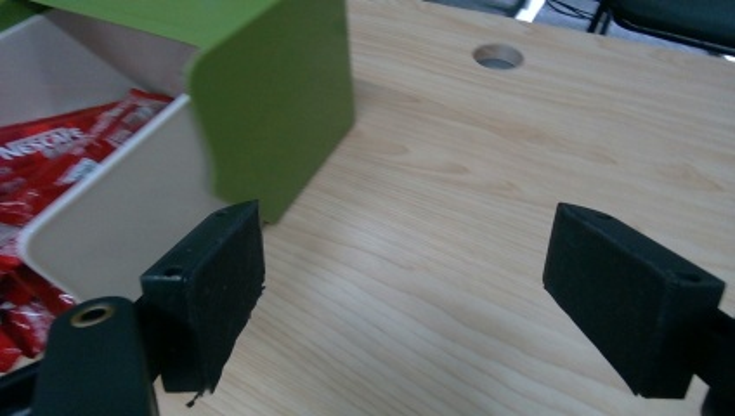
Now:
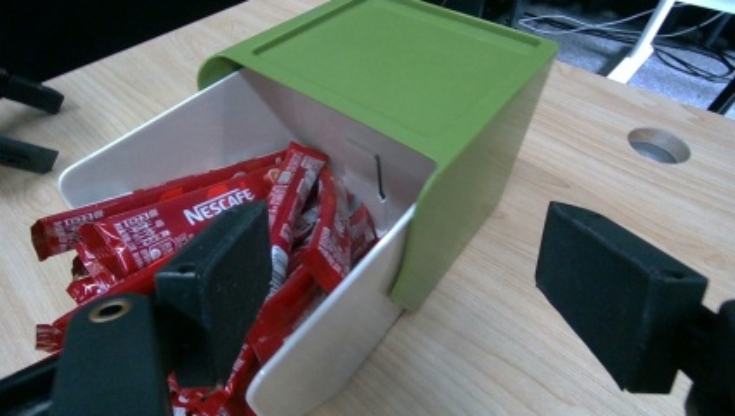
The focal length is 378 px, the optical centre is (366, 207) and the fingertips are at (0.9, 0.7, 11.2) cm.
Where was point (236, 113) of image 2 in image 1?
[55, 61]
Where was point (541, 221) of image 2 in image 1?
[394, 132]
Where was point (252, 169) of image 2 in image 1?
[86, 113]
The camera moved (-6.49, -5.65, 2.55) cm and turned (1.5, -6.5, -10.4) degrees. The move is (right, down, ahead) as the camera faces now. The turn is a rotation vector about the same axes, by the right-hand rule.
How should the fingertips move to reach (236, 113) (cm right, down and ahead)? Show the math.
Same point in image 1: (55, 61)
Lens distortion: small
With the camera's turn undone = (55, 61) rotated by (-1.5, 6.5, 10.4) degrees = (150, 38)
Shift in x = 150 - 236 = -86 px
Pixels from centre = 150 - 366 = -216 px
Depth = (focal length · move right - pixels from centre · move ahead) / shift = (378 · (-6.49) - (-216) · 2.55) / (-86) = (-2453.22 - (-550.8)) / (-86) = -1902.42 / (-86) = 22.1 cm
Right of the camera = (x - centre x) · depth / focal length = (236 - 366) · 22.1 / 378 = -7.6 cm
Down from the camera = (y - centre y) · depth / focal length = (113 - 207) · 22.1 / 378 = -5.5 cm
From the fingertips = (right, down, depth) - fingertips = (-7.6, -5.5, 22.1) - (0.9, 0.7, 11.2) = (-8.5, -6.2, 10.9) cm
Between the fingers? no
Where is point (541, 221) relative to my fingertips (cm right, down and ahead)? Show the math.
Same point in image 1: (394, 132)
Lens distortion: small
With the camera's turn undone = (394, 132) rotated by (-1.5, 6.5, 10.4) degrees = (450, 151)
Shift in x = 450 - 541 = -91 px
Pixels from centre = 450 - 366 = 84 px
Depth = (focal length · move right - pixels from centre · move ahead) / shift = (378 · (-6.49) - 84 · 2.55) / (-91) = (-2453.22 - 214.2) / (-91) = -2667.42 / (-91) = 29.3 cm
Right of the camera = (x - centre x) · depth / focal length = (541 - 366) · 29.3 / 378 = 13.6 cm
Down from the camera = (y - centre y) · depth / focal length = (221 - 207) · 29.3 / 378 = 1.1 cm
From the fingertips = (right, down, depth) - fingertips = (13.6, 1.1, 29.3) - (0.9, 0.7, 11.2) = (12.7, 0.4, 18.1) cm
Between the fingers? no
